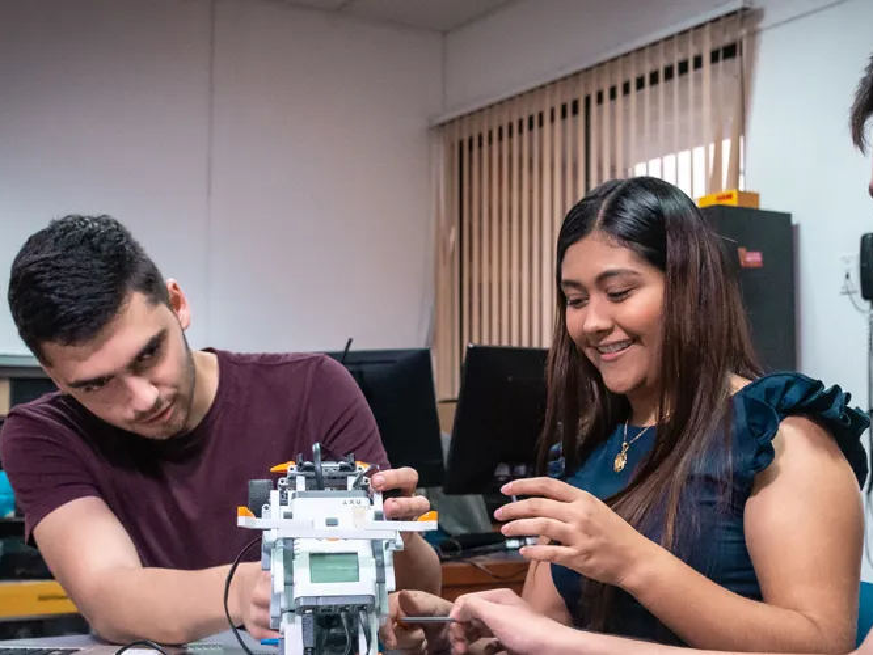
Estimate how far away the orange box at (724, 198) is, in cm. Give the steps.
Edge pixels: (698, 198), (759, 200)
True span ≈ 23.6 cm
Span in the image = √((759 - 698)² + (200 - 198)²) = 61 px
Focal length ≈ 1000 px
Distance = focal length × true span / span in the image = 1000 × 23.6 / 61 = 386.9 cm
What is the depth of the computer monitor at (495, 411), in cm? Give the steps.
Edge pixels: (509, 346), (487, 495)
True span ≈ 40.1 cm
Span in the image = √((509 - 487)² + (495 - 346)²) = 151 px
Distance = focal length × true span / span in the image = 1000 × 40.1 / 151 = 265.6 cm
